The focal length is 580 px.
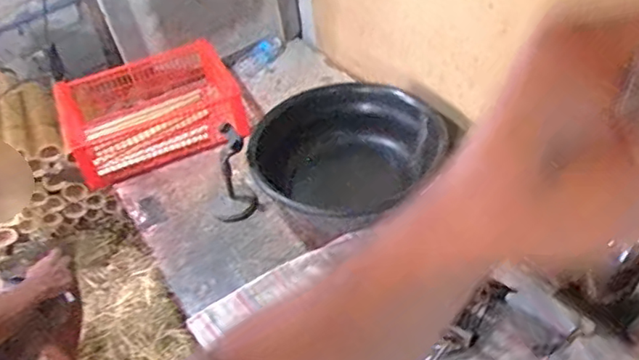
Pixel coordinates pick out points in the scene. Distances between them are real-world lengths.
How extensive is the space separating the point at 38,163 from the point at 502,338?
4.674 ft

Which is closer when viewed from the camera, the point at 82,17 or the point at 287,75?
the point at 287,75

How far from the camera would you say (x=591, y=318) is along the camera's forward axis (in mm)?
1063

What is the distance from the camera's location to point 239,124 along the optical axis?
1.552 meters

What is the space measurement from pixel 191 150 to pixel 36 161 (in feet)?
1.889

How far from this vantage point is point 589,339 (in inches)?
40.89

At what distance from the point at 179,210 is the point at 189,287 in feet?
0.706

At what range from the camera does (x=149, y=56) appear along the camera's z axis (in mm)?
1646

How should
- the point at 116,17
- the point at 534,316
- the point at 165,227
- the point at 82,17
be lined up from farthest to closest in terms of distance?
the point at 82,17 > the point at 116,17 > the point at 165,227 > the point at 534,316

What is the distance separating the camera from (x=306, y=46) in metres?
1.865

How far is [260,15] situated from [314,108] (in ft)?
1.724

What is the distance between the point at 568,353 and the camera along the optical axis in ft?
3.364

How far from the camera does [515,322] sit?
1061 millimetres

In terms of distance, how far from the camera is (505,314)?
107.4cm

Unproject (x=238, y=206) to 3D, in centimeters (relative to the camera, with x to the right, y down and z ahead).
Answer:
(-19.2, 6.3, 137.9)

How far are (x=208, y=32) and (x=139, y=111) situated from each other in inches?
12.48

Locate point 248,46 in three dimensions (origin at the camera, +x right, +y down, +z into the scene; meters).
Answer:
(-0.225, -0.424, 1.847)

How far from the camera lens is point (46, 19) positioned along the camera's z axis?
6.862 ft

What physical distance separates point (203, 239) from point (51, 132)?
2.559ft

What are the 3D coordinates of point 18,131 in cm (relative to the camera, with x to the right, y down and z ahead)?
(-88.6, -14.2, 171.1)

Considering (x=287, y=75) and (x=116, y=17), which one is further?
(x=287, y=75)

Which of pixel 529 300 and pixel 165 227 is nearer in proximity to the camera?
pixel 529 300

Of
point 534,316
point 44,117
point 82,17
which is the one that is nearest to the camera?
point 534,316
